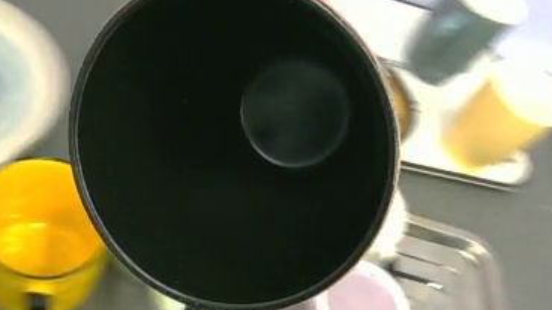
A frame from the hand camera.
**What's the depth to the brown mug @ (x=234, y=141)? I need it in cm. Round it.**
approximately 15 centimetres

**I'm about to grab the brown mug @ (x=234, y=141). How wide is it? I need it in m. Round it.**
approximately 0.06 metres

